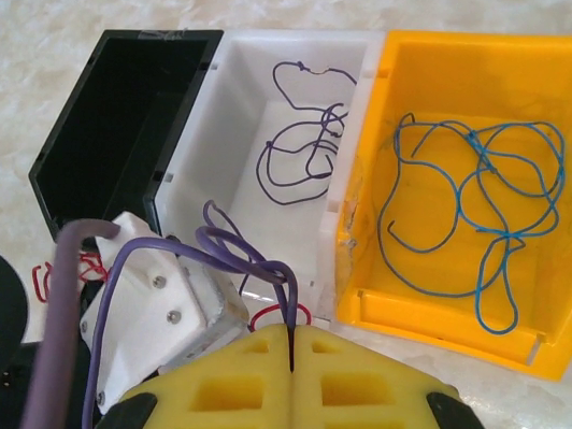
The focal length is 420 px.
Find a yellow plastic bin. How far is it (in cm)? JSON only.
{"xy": [477, 81], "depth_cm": 26.4}
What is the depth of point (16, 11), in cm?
57.0
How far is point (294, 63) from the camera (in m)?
0.305
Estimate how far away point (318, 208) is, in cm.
31.9
